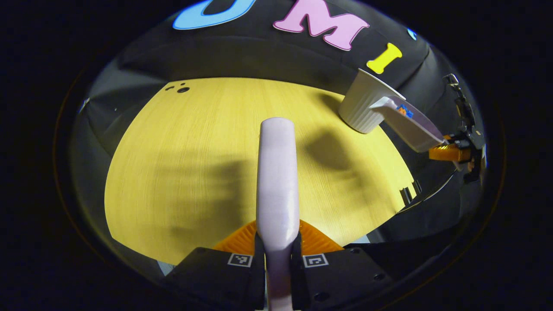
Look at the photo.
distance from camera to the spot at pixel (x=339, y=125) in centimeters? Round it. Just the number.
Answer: 45
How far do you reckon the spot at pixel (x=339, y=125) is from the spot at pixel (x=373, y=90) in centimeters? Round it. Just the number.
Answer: 20
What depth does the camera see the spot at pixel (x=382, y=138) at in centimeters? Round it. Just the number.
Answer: 50
